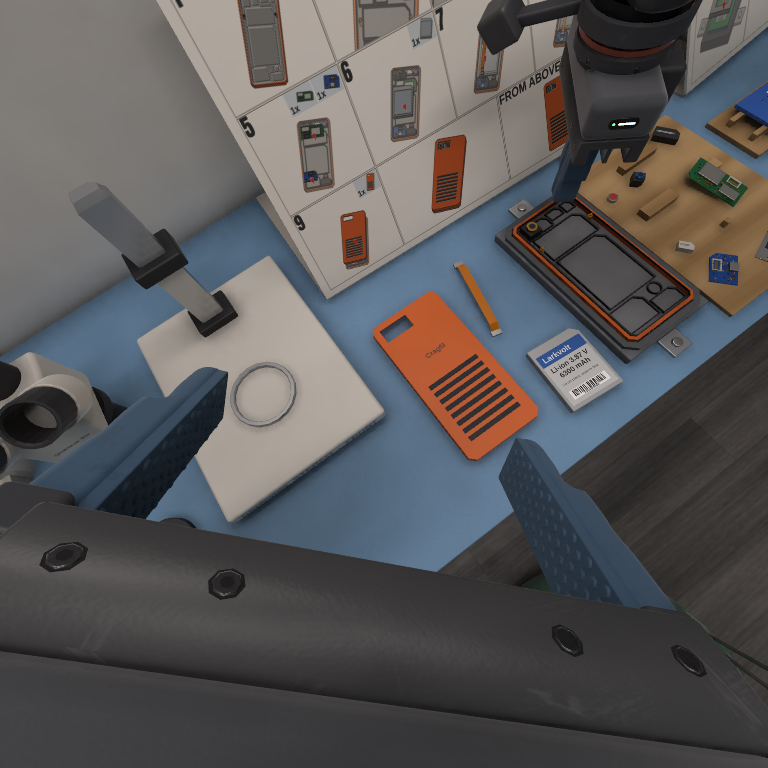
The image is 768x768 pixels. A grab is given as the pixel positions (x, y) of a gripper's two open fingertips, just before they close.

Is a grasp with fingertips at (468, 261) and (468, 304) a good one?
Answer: No

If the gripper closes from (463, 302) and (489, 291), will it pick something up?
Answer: Yes

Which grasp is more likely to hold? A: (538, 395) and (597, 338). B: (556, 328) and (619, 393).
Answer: B

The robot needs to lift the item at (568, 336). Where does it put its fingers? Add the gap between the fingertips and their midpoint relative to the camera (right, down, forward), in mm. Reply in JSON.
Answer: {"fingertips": [[547, 333], [597, 408]], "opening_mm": 89, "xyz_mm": [187, -14, 391]}

